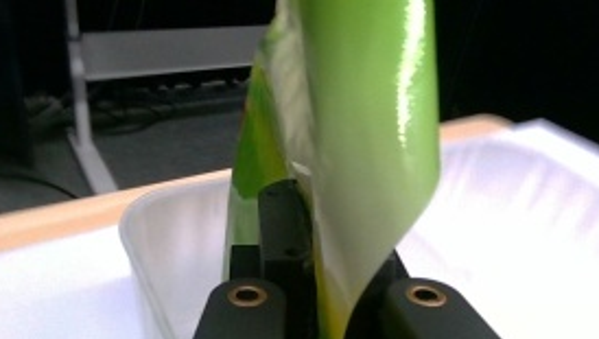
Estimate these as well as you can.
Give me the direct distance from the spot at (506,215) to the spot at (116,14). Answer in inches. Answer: My estimate is 60.7 in.
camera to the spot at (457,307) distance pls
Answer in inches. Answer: It's roughly 2.8 in from the lens.
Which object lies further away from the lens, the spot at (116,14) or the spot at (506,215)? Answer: Looks like the spot at (116,14).
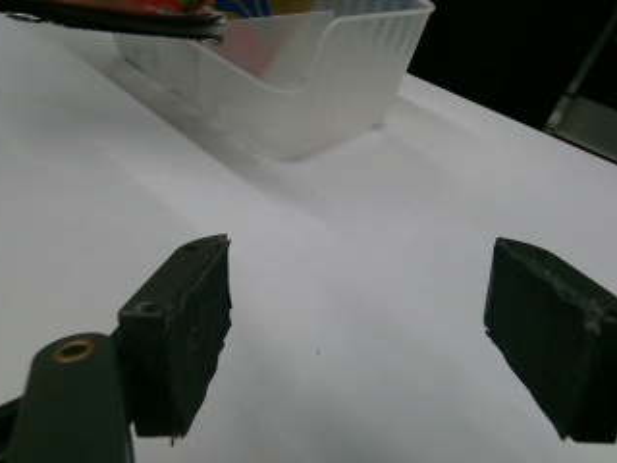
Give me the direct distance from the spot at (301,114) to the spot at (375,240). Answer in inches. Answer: My estimate is 3.4 in.
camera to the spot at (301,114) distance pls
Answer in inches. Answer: It's roughly 9.9 in from the lens.
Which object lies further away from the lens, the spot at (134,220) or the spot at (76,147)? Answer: Looks like the spot at (76,147).
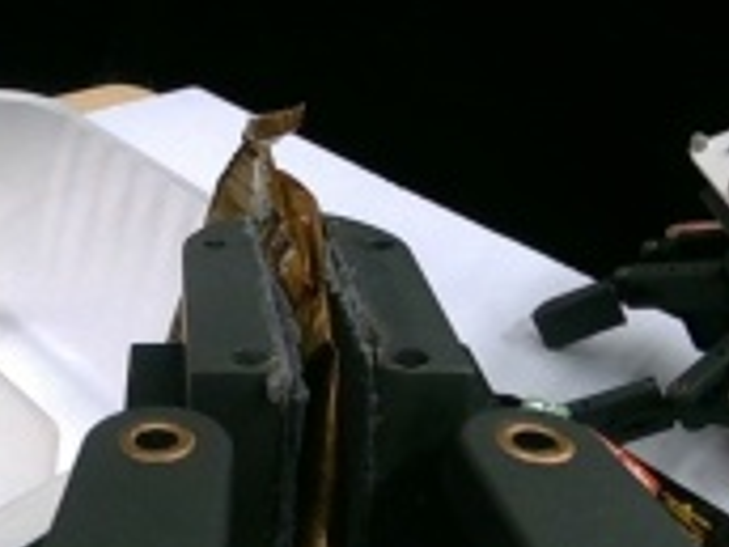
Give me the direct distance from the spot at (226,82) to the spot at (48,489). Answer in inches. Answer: My estimate is 56.6 in.
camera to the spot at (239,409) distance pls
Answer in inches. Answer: It's roughly 3.1 in from the lens.
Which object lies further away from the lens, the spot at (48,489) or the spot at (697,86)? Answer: Looks like the spot at (697,86).
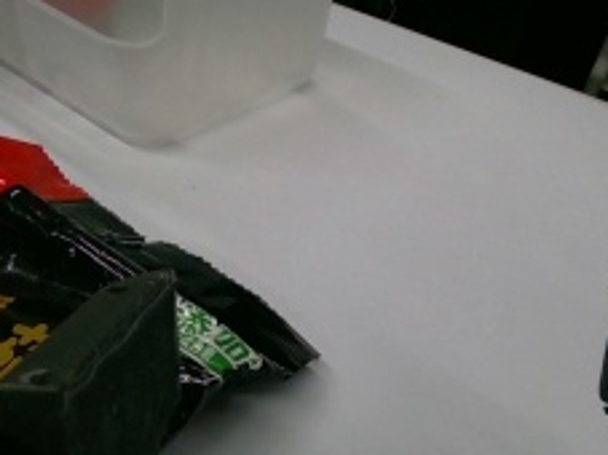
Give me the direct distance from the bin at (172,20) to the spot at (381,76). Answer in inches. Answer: My estimate is 6.4 in.
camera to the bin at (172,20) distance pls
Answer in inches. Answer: It's roughly 9.0 in from the lens.
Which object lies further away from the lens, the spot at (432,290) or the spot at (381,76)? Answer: Looks like the spot at (381,76).
